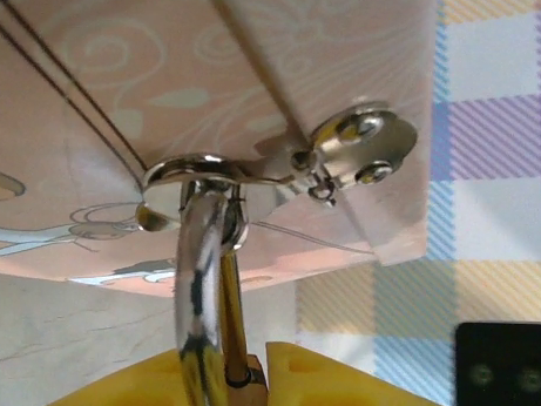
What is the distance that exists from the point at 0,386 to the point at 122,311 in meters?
0.07

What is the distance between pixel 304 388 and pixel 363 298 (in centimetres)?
49.5

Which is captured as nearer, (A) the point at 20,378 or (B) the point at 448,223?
(A) the point at 20,378

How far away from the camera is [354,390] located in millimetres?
73

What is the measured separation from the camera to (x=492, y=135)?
51.7 centimetres

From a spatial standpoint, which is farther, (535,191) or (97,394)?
(535,191)

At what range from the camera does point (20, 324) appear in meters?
0.15

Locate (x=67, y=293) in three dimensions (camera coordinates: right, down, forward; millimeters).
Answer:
(-77, 35, 170)

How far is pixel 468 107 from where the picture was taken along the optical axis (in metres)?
0.52

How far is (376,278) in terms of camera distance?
546 mm

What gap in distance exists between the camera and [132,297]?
210 mm

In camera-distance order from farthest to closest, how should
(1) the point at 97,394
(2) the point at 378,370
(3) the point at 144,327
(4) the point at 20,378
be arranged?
(2) the point at 378,370
(3) the point at 144,327
(4) the point at 20,378
(1) the point at 97,394

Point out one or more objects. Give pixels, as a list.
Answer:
- padlock (203,286)
- pink box (97,53)
- clasp (356,141)

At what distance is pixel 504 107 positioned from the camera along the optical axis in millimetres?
514

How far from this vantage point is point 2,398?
14.1 cm

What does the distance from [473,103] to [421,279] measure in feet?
0.67

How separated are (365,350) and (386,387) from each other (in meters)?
0.50

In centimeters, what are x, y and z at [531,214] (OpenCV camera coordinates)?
(27.2, 1.1, 50.4)
